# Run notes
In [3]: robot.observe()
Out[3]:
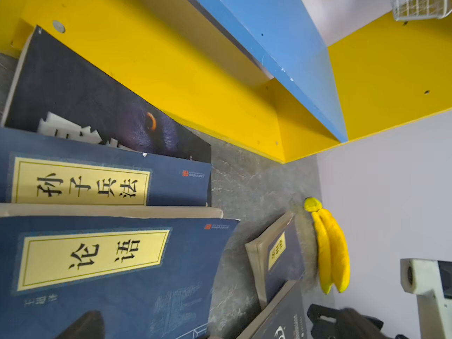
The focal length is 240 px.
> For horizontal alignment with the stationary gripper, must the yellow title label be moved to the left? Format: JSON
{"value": false}
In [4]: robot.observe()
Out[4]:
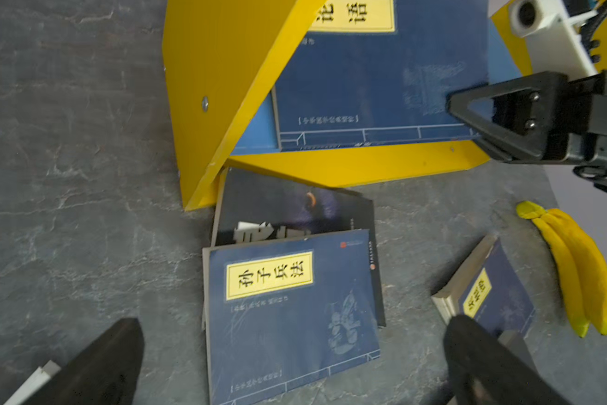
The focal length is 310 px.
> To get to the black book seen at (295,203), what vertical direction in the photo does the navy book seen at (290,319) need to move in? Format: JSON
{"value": "up"}
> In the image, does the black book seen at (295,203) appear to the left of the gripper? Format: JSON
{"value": false}
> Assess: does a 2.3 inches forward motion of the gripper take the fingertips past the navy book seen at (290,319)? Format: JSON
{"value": false}
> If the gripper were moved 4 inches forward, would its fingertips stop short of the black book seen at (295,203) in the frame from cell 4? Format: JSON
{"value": true}
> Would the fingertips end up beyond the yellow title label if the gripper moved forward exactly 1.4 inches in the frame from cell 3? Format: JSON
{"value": false}
